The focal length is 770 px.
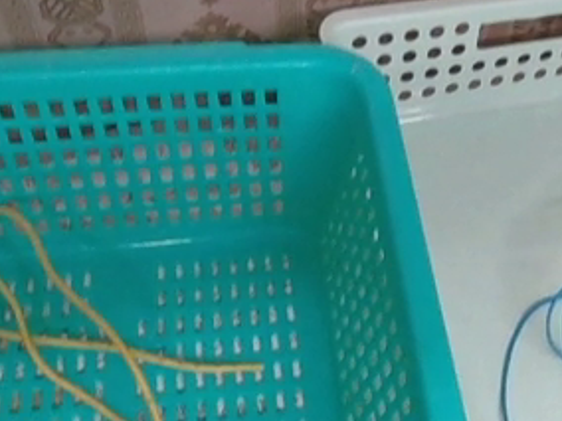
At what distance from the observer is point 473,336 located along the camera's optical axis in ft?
1.256

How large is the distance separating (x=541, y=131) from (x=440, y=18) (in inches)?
4.13

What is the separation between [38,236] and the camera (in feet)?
1.345

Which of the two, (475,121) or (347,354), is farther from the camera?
(475,121)

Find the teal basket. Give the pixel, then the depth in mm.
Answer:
(363,105), 341 mm

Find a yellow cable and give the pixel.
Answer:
[88,344]

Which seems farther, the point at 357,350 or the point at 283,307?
the point at 283,307

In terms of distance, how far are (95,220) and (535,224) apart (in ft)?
0.769

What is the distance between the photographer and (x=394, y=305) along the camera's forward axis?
0.292m

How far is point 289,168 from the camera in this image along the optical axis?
15.47 inches

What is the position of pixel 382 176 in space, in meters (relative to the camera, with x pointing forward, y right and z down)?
(0.314, 0.042, -0.014)

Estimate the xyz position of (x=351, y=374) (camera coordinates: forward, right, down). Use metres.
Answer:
(0.343, 0.032, 0.072)

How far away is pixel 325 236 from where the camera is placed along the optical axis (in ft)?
1.291

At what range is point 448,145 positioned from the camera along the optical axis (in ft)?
1.488

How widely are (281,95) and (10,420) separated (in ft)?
0.619

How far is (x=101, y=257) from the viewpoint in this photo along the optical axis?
0.416 meters

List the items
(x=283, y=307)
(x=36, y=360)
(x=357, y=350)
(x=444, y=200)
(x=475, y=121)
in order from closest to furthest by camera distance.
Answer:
(x=357, y=350) < (x=36, y=360) < (x=283, y=307) < (x=444, y=200) < (x=475, y=121)

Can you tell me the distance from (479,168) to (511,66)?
0.067 metres

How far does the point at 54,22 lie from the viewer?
42.8cm
